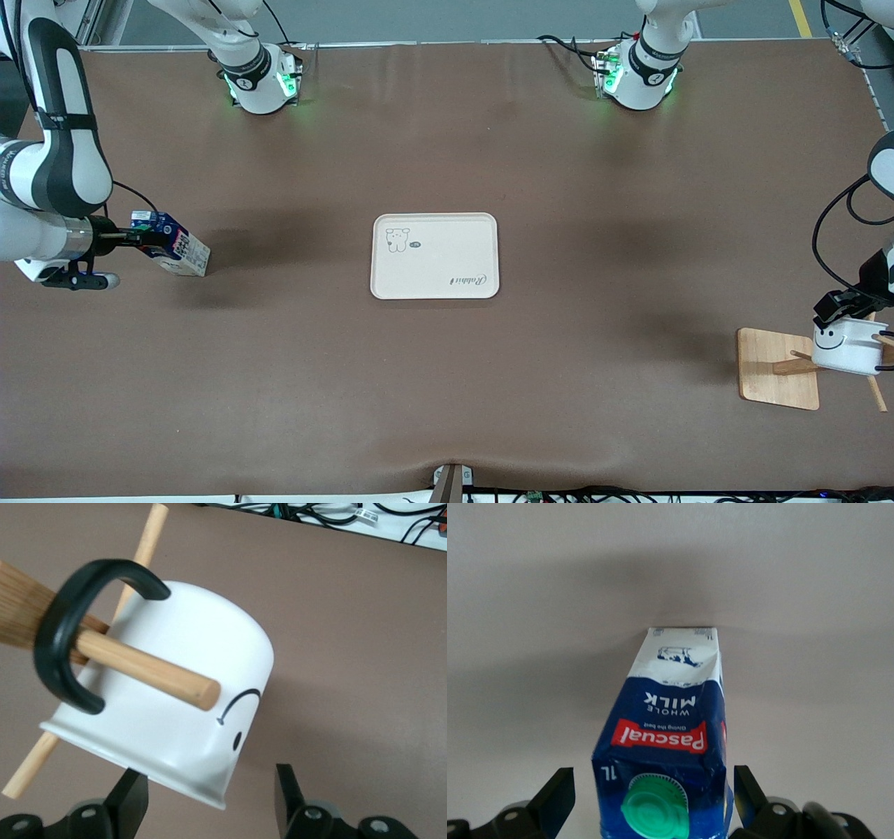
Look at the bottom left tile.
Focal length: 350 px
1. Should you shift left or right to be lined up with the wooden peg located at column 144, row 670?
The wooden peg located at column 144, row 670? left.
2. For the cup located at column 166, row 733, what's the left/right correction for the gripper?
Looks like 1.5 centimeters left.
